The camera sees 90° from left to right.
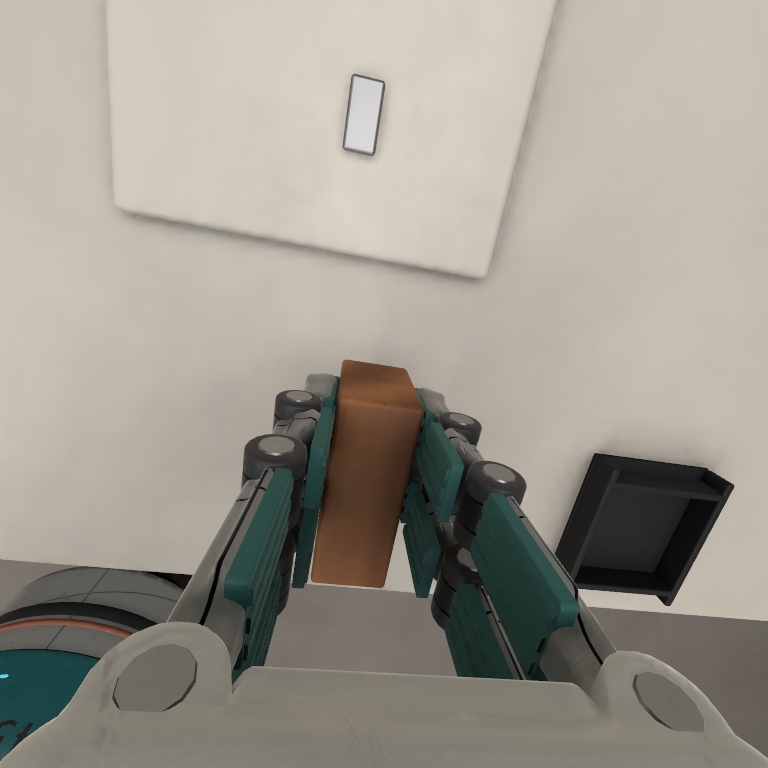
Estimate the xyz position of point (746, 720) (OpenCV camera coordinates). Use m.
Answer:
(1.645, 1.527, 1.740)

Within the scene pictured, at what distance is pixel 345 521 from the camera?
0.467ft

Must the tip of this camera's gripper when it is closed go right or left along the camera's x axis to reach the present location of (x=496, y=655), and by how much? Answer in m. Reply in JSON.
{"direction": "right", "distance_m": 0.030}

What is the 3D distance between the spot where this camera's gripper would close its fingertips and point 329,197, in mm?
152

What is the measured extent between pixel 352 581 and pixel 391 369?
88 mm

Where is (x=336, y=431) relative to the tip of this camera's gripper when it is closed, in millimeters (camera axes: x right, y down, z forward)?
(-10, -11, -16)

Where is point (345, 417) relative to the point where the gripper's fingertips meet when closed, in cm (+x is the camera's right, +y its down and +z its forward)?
(-0.7, -1.6, -1.7)

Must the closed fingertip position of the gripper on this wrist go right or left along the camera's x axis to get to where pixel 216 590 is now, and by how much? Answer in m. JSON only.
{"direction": "left", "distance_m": 0.019}

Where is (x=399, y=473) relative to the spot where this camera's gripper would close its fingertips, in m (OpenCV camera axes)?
(0.011, 0.004, -0.009)

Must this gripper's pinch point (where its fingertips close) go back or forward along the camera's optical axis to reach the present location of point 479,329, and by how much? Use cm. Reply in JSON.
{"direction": "forward", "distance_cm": 11.3}

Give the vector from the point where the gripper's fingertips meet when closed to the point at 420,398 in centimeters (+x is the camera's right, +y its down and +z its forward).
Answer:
(2.0, -2.2, 0.2)

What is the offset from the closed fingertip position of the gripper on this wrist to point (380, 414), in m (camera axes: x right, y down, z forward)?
(0.005, -0.017, -0.017)

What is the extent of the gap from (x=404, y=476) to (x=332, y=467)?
2.6 cm

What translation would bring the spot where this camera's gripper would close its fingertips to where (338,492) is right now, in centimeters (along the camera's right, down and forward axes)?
(-1.1, 1.1, -0.8)

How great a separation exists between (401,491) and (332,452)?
0.030 metres

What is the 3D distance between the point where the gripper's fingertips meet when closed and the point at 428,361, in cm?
13.1

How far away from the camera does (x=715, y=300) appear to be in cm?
26.5

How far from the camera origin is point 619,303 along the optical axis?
0.855 feet

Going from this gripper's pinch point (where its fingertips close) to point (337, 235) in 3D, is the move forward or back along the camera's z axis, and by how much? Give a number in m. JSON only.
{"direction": "forward", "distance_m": 0.077}

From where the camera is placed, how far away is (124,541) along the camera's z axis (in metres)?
0.294
